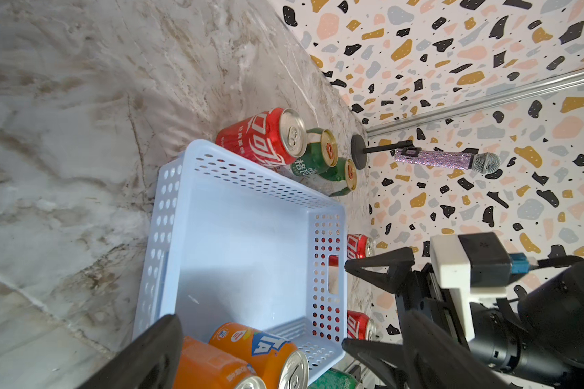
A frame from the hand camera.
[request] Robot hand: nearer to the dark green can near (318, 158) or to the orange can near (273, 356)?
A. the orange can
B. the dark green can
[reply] A
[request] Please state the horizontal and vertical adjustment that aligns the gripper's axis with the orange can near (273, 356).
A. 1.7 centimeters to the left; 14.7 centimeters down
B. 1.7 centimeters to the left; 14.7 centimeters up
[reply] A
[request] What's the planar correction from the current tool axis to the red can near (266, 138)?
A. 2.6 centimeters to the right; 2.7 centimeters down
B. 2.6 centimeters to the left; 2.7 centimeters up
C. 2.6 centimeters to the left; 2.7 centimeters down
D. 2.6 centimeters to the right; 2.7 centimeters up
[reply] B
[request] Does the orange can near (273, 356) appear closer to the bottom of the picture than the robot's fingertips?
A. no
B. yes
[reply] B
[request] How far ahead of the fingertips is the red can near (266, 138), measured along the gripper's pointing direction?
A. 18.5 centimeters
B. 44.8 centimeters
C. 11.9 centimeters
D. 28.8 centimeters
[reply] A
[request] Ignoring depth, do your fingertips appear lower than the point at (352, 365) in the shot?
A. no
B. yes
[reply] A
